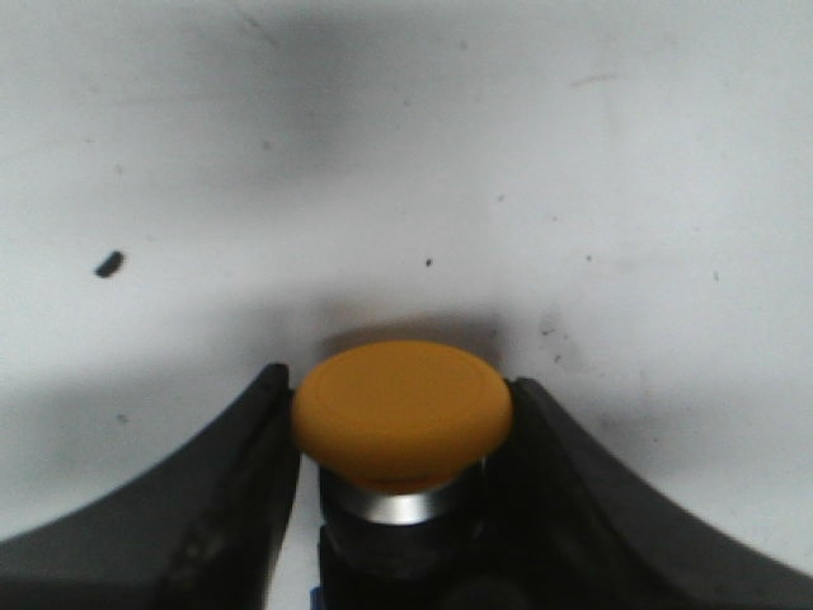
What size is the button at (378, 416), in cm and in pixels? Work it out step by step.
True size ≈ 3.7 cm
Endpoints: (292, 416), (511, 416)
Size in the image = 511 - 292 = 219 px
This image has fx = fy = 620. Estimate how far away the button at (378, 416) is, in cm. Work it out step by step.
Distance = focal length × true size / size in the image = 620 × 3.7 / 219 = 10.5 cm
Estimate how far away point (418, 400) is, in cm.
10.6
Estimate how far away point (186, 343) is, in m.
0.125
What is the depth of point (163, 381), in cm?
12.6
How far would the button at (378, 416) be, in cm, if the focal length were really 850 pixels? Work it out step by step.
Distance = focal length × true size / size in the image = 850 × 3.7 / 219 = 14.4 cm
